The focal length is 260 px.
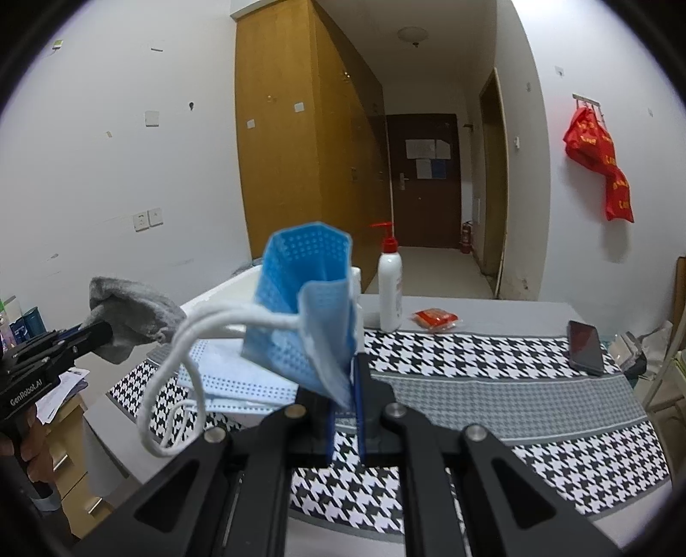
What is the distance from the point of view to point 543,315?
1.522ft

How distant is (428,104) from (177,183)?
3.527 metres

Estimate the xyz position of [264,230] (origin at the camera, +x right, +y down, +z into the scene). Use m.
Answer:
(-0.533, -0.412, 1.685)

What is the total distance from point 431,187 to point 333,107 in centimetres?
241.4

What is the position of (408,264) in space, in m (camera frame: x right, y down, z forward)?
(0.807, -0.345, 3.194)

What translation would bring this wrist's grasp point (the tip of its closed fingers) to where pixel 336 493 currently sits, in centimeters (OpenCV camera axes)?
(-0.8, 16.9, 8.0)

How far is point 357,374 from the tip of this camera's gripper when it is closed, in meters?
0.036

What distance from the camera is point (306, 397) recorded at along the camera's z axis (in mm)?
83

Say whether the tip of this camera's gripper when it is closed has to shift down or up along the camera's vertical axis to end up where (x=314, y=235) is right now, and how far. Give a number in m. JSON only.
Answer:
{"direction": "up", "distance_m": 0.051}

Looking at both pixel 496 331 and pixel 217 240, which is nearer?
pixel 496 331

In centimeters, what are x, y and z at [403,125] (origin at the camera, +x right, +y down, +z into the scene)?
(87.7, -243.0, 320.7)

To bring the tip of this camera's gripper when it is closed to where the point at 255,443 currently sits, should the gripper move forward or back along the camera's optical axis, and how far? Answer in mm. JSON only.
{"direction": "back", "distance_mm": 68}

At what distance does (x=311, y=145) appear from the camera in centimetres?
135.2

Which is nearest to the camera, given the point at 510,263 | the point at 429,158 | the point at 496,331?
the point at 496,331

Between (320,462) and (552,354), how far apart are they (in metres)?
0.475

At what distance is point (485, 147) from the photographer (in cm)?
215.5

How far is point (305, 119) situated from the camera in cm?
128.9

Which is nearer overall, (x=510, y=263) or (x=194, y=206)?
(x=194, y=206)

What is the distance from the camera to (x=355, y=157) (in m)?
2.018

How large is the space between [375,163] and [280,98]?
5.507ft

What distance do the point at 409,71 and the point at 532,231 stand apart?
9.333 ft

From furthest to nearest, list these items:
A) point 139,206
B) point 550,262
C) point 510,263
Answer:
point 510,263, point 550,262, point 139,206

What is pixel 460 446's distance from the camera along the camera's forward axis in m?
0.063

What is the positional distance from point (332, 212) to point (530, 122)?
4.620ft

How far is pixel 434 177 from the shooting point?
339.0 cm

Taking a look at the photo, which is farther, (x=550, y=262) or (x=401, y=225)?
(x=401, y=225)

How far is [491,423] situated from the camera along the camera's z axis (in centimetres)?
26.1
